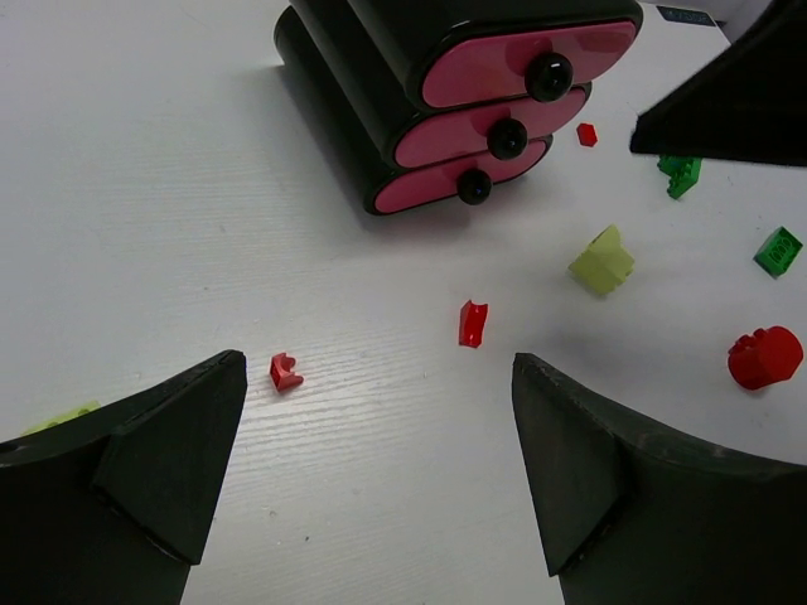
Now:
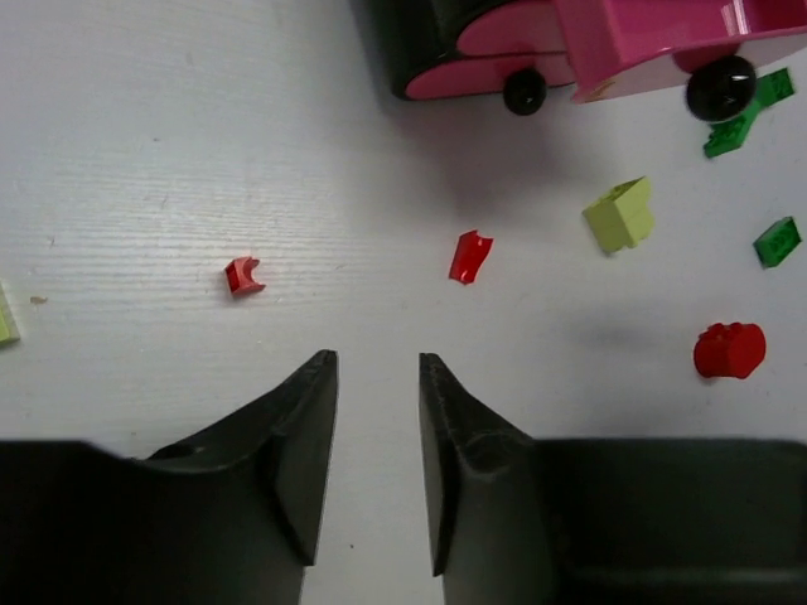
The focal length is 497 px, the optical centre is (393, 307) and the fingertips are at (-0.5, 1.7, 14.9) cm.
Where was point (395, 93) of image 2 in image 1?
[369, 211]
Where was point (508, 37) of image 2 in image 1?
[442, 147]
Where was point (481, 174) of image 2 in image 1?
[462, 257]
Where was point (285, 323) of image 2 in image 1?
[326, 407]
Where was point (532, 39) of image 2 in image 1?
[463, 145]
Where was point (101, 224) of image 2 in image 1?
[173, 356]
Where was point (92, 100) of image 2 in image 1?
[159, 272]
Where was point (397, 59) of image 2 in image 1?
[363, 184]
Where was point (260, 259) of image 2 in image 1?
[295, 358]
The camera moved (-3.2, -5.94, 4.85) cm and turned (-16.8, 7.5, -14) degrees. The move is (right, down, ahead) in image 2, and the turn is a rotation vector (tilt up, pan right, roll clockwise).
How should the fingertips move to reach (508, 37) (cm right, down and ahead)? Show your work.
Match in image 1: (442, 147)
Lens distortion: small
Corrected for the turn = (442, 147) rotated by (16.8, -7.5, 14) degrees = (441, -20)
Disparity in x = 441 - 508 = -67 px
Pixels from centre = 441 - 393 = 48 px
Depth = (focal length · move right - pixels from centre · move ahead) / disparity = (497 · (-3.2) - 48 · 4.85) / (-67) = (-1590.4 - 232.8) / (-67) = -1823.2 / (-67) = 27.2 cm
Right of the camera ≈ 6.4 cm
Down from the camera ≈ -15.0 cm
Offset = (right, down, depth) - fingertips = (6.4, -15.0, 27.2) - (-0.5, 1.7, 14.9) = (6.9, -16.7, 12.3) cm
Would the fingertips close on that exact spot? no
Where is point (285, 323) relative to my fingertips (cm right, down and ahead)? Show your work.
Match in image 1: (326, 407)
Lens distortion: small
Corrected for the turn = (326, 407) rotated by (16.8, -7.5, 14) degrees = (255, 234)
Disparity in y = 234 - 323 = -89 px
Pixels from centre = 234 - 307 = -73 px
Depth = (focal length · move down - pixels from centre · move ahead) / disparity = (497 · (-5.94) - (-73) · 4.85) / (-89) = (-2952.18 - (-354.05)) / (-89) = -2598.13 / (-89) = 29.2 cm
Right of the camera = (x - centre x) · depth / focal length = (285 - 393) · 29.2 / 497 = -6.3 cm
Down from the camera = (y - centre y) · depth / focal length = (323 - 307) · 29.2 / 497 = 0.9 cm
Offset = (right, down, depth) - fingertips = (-6.3, 0.9, 29.2) - (-0.5, 1.7, 14.9) = (-5.8, -0.8, 14.3) cm
Would the fingertips close on that exact spot? no
